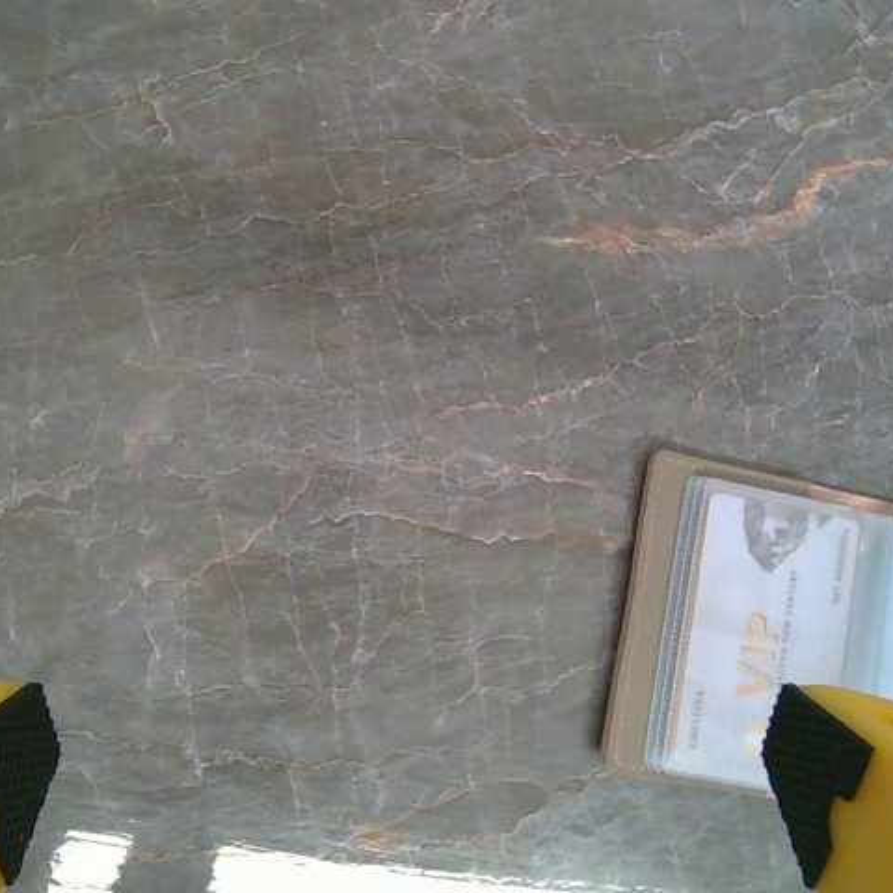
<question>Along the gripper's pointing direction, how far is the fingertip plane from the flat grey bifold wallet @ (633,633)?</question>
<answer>Something like 121 mm.</answer>
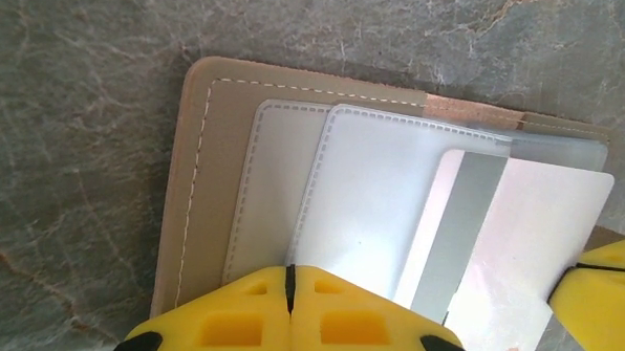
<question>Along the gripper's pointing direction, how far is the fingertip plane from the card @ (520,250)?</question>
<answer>Something like 21 mm.</answer>
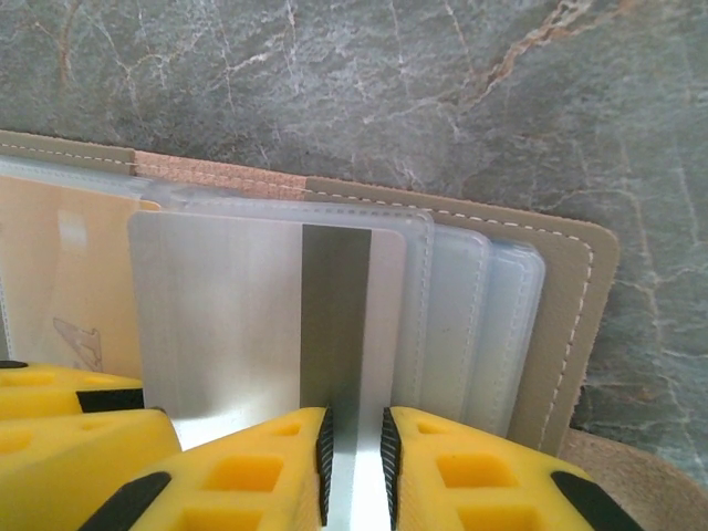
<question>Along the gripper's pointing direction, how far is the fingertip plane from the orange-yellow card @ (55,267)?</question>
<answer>Something like 30 mm.</answer>
